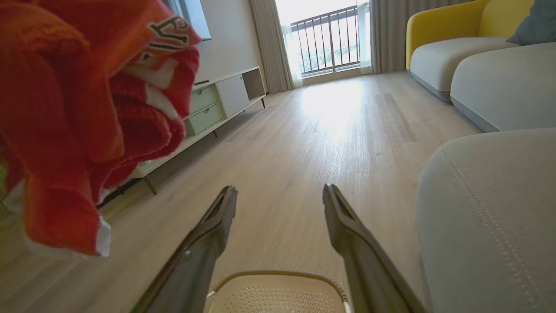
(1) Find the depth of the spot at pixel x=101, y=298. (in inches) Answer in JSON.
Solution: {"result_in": 28.0}
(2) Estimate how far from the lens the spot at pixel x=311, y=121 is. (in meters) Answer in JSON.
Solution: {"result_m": 1.804}
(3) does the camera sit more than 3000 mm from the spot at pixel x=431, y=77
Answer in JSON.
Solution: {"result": false}
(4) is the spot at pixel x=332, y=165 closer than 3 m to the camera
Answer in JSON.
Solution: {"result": true}
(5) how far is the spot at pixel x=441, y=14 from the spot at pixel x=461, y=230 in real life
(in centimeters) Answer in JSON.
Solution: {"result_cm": 253.3}
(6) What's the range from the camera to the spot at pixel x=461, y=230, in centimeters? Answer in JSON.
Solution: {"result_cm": 30.3}
